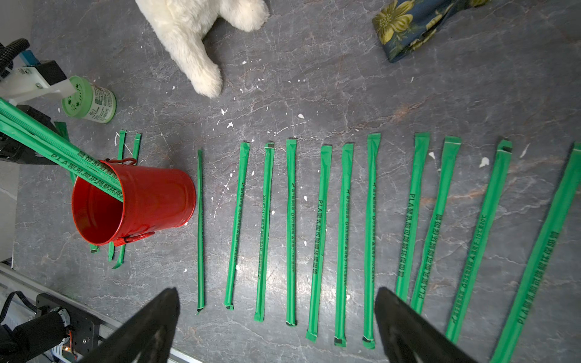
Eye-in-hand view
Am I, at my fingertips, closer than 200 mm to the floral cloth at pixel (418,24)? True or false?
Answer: false
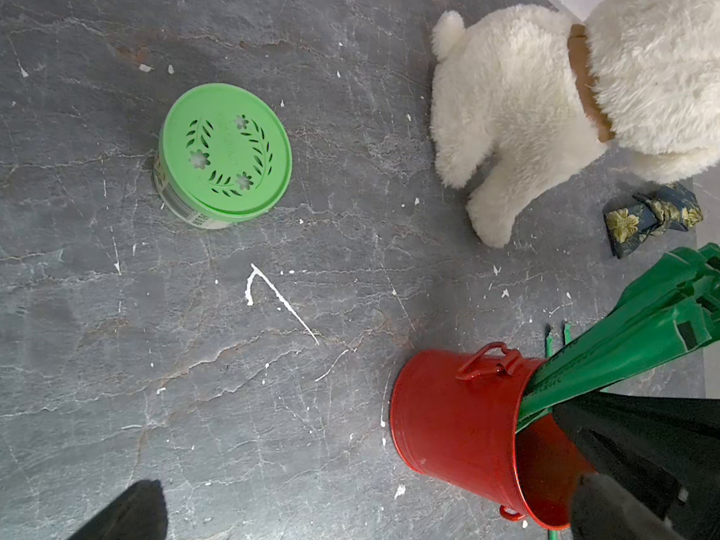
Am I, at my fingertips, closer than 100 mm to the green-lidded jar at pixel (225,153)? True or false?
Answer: false
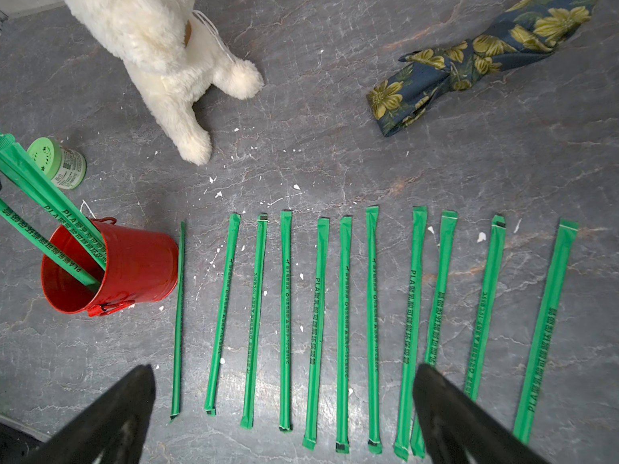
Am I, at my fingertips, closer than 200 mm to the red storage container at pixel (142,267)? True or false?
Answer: false
